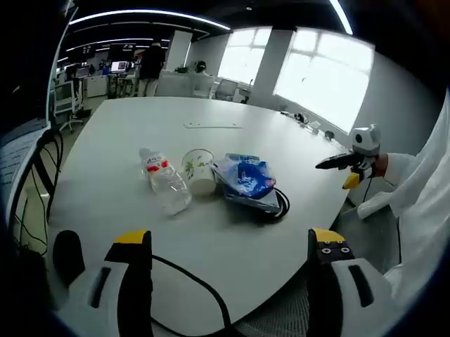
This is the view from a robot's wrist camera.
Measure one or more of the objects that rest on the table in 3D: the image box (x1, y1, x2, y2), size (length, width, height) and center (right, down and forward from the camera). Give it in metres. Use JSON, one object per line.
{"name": "clear plastic bottle", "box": [139, 148, 192, 215], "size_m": [0.158, 0.043, 0.055], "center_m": [-0.131, 0.018, 0.269]}

